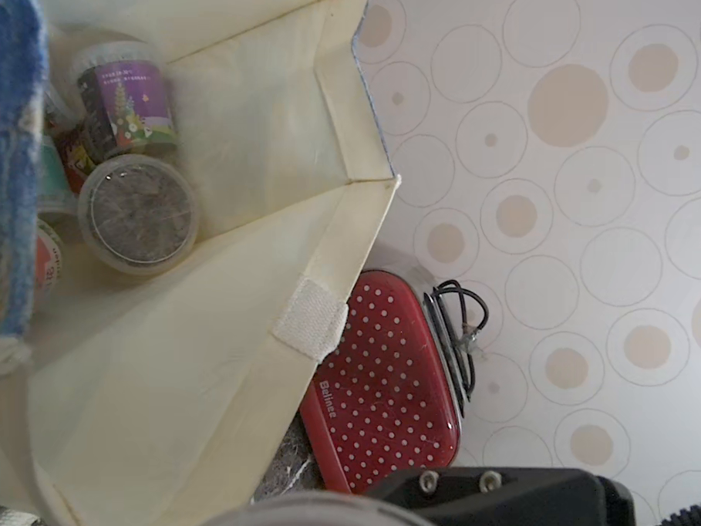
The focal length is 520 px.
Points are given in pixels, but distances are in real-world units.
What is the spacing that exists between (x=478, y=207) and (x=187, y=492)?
2.172 ft

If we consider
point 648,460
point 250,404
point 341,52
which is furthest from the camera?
point 648,460

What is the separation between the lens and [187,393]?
9.08 inches

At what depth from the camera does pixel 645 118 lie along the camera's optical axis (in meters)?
0.70

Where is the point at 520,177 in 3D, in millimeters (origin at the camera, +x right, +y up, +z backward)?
(253, 116, -763)

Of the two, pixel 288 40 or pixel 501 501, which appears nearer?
pixel 501 501

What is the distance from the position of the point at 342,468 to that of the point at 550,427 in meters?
0.34

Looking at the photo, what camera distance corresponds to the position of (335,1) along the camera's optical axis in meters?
0.34

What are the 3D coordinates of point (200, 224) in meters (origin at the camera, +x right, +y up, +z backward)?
(-0.115, 0.027, -0.406)

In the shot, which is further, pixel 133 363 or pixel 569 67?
pixel 569 67

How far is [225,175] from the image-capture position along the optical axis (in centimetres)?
38.9

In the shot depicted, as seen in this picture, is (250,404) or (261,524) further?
(250,404)

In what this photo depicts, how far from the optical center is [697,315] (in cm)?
69.1

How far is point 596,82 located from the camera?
2.355ft

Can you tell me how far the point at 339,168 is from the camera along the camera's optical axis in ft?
1.09

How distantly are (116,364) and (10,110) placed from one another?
150mm

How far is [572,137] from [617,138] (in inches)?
2.28

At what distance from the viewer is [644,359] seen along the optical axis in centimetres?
71.9

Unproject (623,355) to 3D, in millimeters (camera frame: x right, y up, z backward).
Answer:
(392, -125, -728)

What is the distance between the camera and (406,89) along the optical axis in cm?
81.4

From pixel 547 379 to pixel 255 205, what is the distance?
0.57 metres

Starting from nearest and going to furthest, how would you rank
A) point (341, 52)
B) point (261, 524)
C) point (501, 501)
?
point (261, 524) < point (501, 501) < point (341, 52)

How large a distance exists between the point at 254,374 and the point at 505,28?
68.8 centimetres
